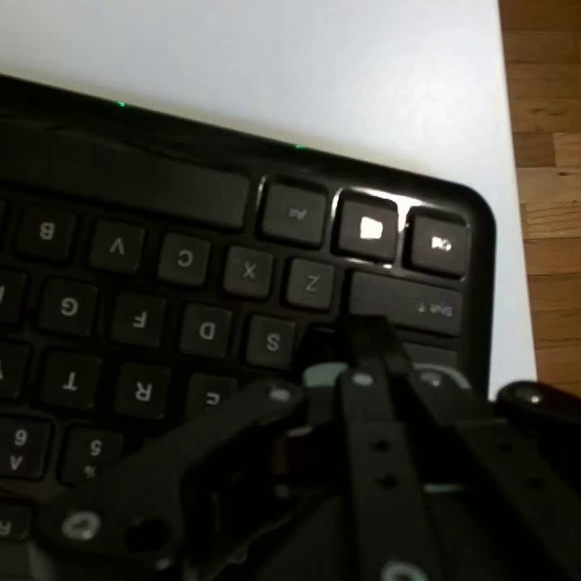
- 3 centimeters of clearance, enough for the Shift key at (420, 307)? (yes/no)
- Yes
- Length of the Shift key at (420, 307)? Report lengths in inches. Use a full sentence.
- Measured end to end, the Shift key at (420, 307) is approximately 1.4 inches.
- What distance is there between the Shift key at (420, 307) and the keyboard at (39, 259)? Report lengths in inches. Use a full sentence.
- Taking depth into account, the Shift key at (420, 307) and the keyboard at (39, 259) are 4.4 inches apart.
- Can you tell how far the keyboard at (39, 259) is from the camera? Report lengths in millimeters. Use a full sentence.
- Seen from the camera, the keyboard at (39, 259) lies at a depth of 162 millimeters.
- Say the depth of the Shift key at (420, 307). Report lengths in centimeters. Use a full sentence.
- Relative to the camera, the Shift key at (420, 307) sits at a depth of 18.1 centimeters.
